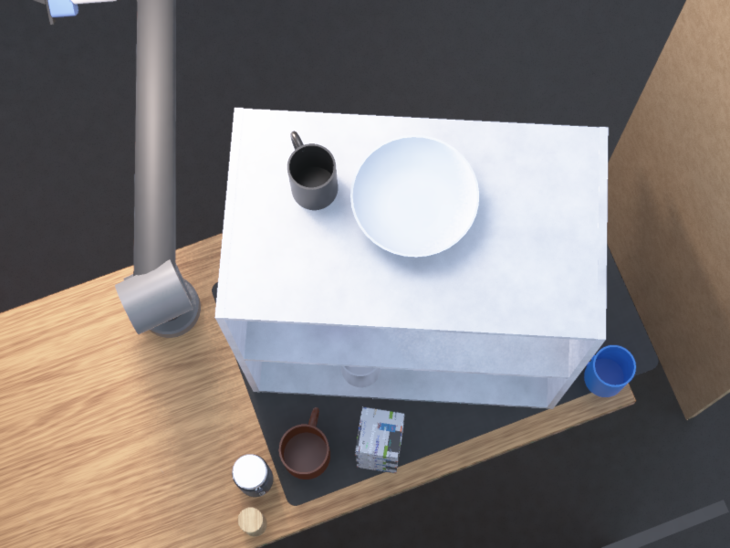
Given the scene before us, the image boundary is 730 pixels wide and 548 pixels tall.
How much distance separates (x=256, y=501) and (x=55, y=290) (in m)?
1.112

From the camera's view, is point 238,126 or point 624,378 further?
point 624,378

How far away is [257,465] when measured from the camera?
84.00 inches

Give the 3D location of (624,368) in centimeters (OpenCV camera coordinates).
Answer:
(45.3, 16.5, 226.1)

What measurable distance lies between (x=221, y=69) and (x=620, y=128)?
1.011 metres

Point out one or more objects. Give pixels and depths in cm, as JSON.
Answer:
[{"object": "mug", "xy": [311, 173], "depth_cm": 180.1}, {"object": "jar", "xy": [252, 475], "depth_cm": 212.9}]

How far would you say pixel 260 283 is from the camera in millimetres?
1764

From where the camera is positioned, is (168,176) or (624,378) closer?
(168,176)

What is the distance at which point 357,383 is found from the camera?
2.233 meters

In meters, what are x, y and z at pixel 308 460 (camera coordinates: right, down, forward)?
(-0.097, 0.323, 2.244)

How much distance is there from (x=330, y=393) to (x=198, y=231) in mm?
1008

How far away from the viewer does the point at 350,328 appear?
2.022 m

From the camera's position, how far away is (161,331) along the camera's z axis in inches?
89.72

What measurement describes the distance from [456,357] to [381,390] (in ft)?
0.962

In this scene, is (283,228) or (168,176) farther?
(168,176)

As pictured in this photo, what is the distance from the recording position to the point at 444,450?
2.251m

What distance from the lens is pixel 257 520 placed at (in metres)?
2.137

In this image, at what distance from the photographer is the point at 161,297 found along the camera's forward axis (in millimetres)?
1897
